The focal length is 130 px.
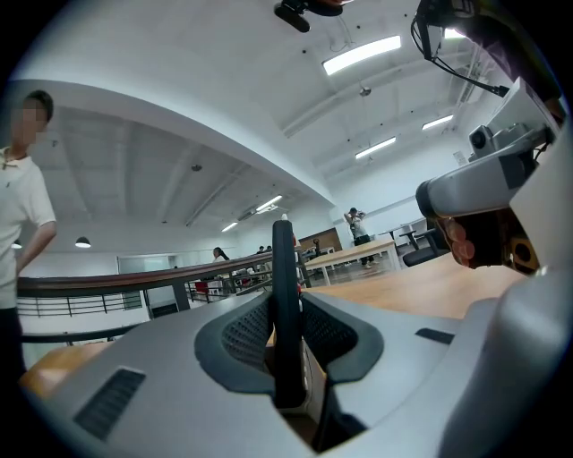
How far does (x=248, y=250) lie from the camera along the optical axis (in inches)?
216.21

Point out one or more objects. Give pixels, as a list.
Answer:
- remote (284,268)

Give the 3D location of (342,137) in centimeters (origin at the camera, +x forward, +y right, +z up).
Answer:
(292.7, 141.7, 231.0)

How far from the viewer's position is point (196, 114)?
951mm

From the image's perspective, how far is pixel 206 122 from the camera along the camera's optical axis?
3.434 ft

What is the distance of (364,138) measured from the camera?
2.98 metres

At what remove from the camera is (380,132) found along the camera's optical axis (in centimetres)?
279.4

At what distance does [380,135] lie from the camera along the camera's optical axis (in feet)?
9.46

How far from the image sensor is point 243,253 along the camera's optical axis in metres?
5.47

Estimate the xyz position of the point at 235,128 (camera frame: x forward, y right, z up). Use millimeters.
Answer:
(1351, -610, 1195)

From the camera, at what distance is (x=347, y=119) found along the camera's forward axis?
2.43m
